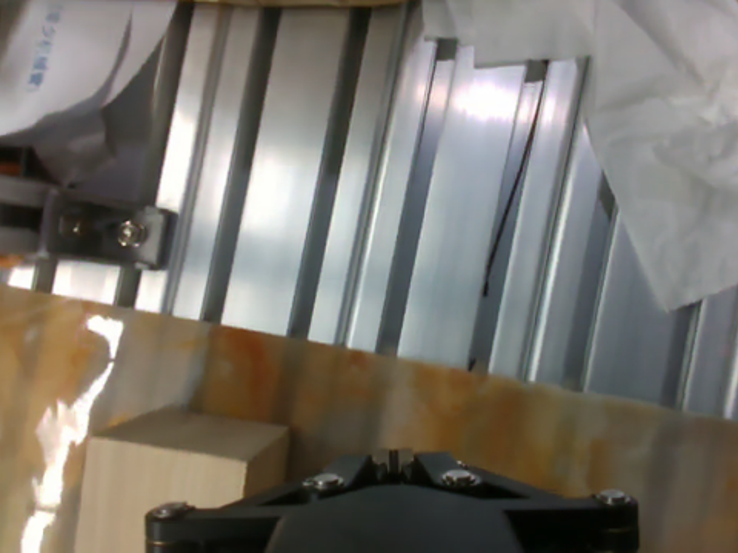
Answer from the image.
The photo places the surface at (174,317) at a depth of 31.4 cm.
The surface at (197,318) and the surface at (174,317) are 1.0 cm apart.
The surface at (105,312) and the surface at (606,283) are 22.0 cm apart.
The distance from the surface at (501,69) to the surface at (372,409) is 15.6 cm.
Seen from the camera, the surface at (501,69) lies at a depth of 29.6 cm.
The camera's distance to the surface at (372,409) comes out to 29.9 cm.
